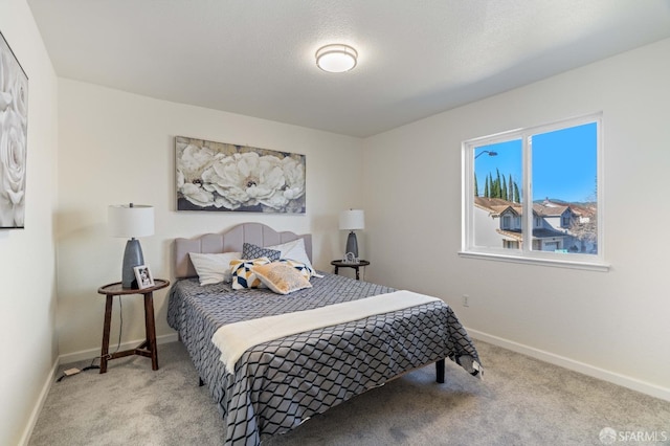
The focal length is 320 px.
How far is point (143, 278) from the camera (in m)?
2.670
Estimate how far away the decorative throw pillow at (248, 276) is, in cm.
290.4
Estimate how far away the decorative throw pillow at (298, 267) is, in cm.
319.5
